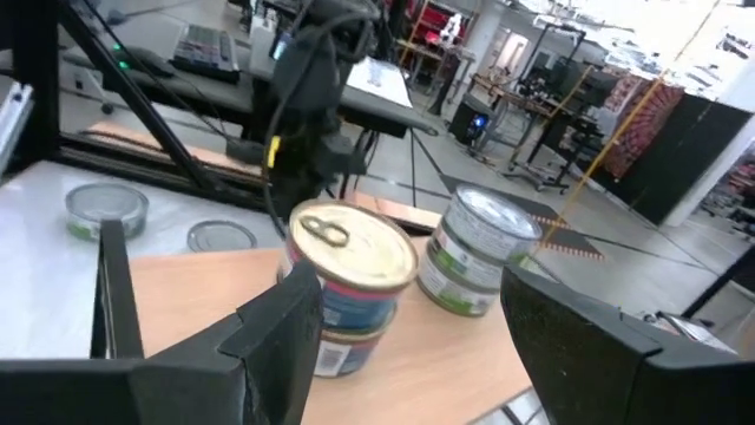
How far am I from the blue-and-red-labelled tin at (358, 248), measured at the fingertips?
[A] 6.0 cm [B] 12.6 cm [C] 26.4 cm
B

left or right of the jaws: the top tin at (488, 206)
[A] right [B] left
A

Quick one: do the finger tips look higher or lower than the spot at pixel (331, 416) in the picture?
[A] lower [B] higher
B

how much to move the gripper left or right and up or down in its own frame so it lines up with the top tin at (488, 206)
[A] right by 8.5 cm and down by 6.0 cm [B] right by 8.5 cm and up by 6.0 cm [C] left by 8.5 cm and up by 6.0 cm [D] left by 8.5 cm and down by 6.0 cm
A

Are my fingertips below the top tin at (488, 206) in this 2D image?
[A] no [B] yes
B

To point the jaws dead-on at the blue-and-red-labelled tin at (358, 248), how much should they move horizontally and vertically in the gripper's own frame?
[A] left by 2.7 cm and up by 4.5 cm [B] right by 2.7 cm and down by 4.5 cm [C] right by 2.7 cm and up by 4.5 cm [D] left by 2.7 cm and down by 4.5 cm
D

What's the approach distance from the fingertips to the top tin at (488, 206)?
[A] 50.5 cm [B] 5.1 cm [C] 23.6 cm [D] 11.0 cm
C

